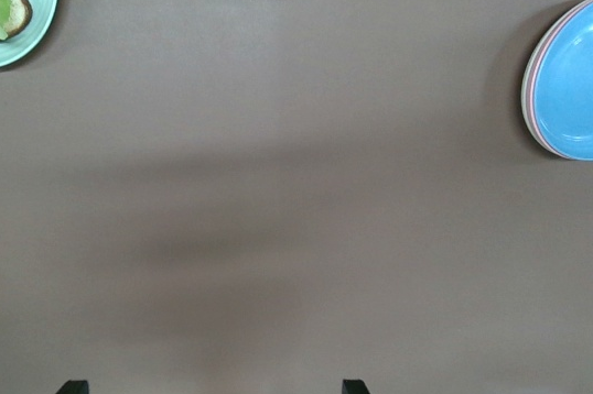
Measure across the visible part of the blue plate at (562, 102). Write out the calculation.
Actual size ~ 15.8 cm
Edges: (562, 28), (562, 155)
Size in the image = 155 - 28 = 127 px
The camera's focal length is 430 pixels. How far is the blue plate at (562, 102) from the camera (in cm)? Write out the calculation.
Distance from the camera = focal length * actual size / size in the image = 430 * 15.8 / 127 = 53.5 cm
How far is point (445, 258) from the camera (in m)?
0.623
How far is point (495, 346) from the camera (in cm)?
68.8
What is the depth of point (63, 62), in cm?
48.7
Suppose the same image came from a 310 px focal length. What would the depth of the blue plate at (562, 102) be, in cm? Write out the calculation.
Distance from the camera = focal length * actual size / size in the image = 310 * 15.8 / 127 = 38.6 cm
